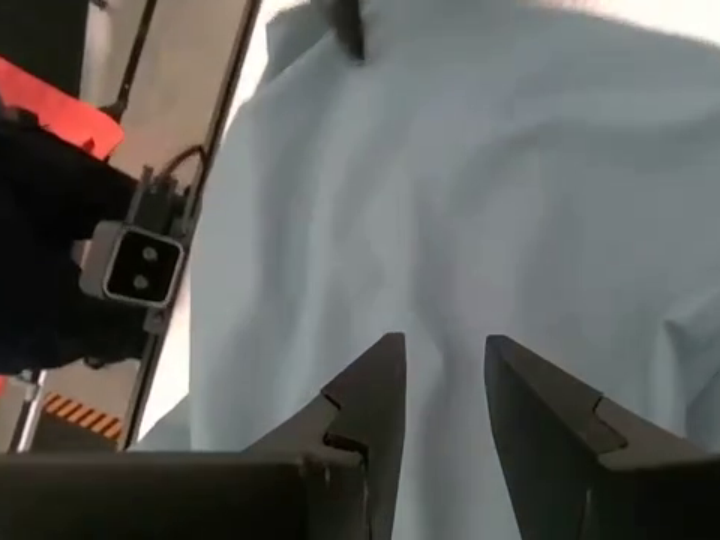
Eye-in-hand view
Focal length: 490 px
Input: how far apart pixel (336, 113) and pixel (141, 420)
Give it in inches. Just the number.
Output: 9.4
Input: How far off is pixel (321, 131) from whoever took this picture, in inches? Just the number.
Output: 12.2
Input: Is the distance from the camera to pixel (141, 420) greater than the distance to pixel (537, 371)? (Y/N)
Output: Y
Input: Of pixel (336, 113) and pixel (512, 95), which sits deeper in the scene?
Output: pixel (336, 113)
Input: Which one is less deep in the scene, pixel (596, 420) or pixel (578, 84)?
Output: pixel (596, 420)
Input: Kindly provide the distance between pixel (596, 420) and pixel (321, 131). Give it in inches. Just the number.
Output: 10.8
